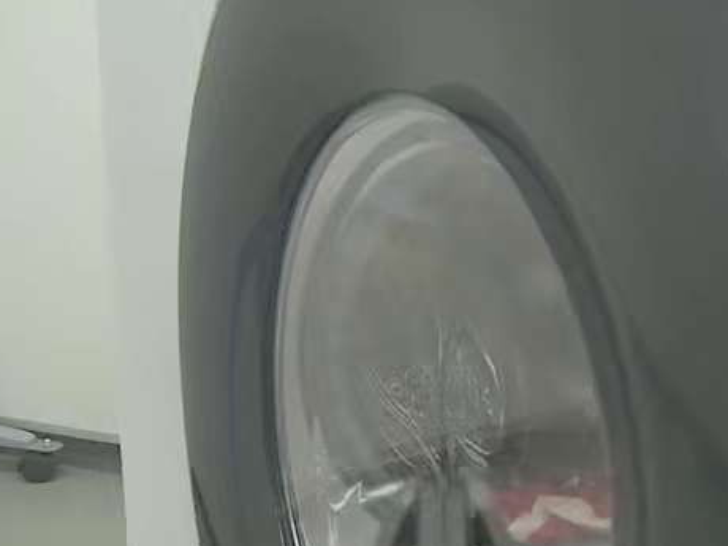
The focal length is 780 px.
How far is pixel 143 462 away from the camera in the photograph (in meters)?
0.557

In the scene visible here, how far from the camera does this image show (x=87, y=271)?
1196 mm

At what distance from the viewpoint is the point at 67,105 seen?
114.5cm

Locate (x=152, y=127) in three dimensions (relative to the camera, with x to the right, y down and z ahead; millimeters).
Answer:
(-129, -88, 519)

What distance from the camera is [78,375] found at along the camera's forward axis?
4.076ft

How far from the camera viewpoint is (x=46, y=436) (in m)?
1.303

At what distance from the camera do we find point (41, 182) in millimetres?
1180

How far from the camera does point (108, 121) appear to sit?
1.723 ft

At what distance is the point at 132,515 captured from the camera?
572 mm

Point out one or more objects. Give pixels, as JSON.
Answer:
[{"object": "door", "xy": [714, 363]}]
